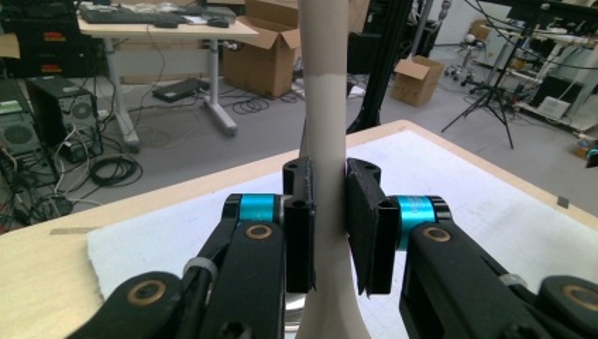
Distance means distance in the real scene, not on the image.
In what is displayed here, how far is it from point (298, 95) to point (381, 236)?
267.7cm

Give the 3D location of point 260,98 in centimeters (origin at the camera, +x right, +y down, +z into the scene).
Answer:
(-32.2, -58.8, 253.0)

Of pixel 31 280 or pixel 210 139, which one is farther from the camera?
pixel 210 139

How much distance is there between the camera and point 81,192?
1.37 meters

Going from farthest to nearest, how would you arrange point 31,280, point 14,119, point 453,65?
point 453,65 → point 14,119 → point 31,280

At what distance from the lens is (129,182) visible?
4.798ft

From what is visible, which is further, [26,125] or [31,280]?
[26,125]

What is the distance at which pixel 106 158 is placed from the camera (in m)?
1.57

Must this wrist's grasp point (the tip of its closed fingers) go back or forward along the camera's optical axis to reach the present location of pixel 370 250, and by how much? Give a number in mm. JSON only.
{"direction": "back", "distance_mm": 37}

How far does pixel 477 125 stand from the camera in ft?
9.23

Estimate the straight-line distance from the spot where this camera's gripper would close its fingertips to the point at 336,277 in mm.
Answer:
31

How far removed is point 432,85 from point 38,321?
129.00 inches

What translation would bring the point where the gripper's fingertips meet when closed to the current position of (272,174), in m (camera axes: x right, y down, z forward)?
(-0.061, 0.002, 0.489)

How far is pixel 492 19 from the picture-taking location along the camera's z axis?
11.118ft

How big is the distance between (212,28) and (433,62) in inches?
89.38

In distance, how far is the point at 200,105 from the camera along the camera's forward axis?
2244mm

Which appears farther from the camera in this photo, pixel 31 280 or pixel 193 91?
pixel 193 91

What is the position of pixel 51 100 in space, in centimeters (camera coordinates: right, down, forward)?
(-109.4, -30.2, 134.0)

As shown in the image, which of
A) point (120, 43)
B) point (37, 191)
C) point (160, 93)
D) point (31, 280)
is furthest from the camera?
point (160, 93)

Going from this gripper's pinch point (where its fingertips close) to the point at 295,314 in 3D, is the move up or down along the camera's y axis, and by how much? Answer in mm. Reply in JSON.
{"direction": "down", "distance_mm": 167}

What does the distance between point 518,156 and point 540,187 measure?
418 millimetres

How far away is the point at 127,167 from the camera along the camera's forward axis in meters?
1.55

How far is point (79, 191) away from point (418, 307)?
1.65 meters

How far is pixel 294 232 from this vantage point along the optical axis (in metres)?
0.08

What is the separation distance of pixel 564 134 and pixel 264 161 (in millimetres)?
3554

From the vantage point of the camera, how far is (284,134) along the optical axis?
2.08 metres

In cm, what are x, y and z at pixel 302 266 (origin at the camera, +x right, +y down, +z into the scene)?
(0.1, 2.5, 7.9)
